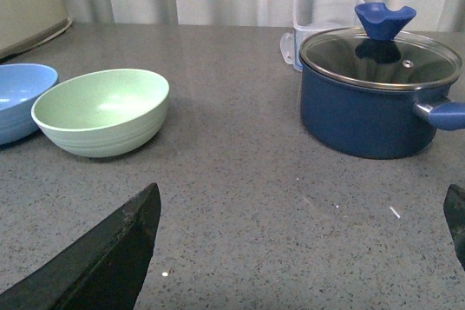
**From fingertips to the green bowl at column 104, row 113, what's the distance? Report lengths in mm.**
383 mm

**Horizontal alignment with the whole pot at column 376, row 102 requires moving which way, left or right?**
Right

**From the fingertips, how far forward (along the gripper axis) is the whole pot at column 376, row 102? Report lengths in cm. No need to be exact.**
21 cm

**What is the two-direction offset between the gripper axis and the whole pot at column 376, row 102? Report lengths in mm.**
93 mm right, then 82 mm down

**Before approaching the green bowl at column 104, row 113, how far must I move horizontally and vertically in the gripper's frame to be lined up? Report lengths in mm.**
209 mm left, then 139 mm down

